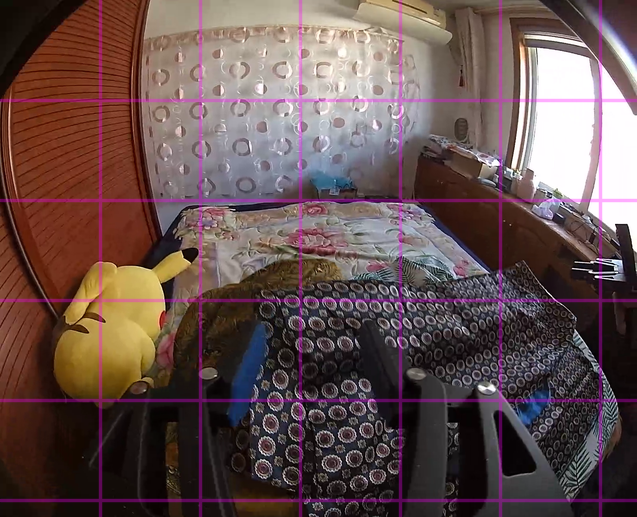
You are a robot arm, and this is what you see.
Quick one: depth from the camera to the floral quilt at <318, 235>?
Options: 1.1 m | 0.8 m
1.1 m
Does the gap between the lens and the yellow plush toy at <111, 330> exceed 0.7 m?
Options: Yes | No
No
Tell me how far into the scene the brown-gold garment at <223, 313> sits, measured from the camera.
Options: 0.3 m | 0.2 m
0.3 m
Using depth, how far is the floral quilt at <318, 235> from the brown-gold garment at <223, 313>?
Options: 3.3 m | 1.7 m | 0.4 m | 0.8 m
0.8 m
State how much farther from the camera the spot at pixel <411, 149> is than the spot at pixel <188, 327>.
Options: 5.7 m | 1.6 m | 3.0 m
1.6 m
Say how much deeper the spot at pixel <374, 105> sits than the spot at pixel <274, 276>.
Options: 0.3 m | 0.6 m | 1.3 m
1.3 m
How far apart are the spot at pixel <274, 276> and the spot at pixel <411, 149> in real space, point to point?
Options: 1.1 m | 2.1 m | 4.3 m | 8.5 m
2.1 m
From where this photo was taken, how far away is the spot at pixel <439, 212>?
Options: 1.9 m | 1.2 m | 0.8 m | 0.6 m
1.9 m
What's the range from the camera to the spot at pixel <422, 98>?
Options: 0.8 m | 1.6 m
1.6 m
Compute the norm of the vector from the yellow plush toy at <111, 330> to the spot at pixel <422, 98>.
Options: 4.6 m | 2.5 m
2.5 m
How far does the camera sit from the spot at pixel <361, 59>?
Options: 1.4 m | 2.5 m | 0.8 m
1.4 m
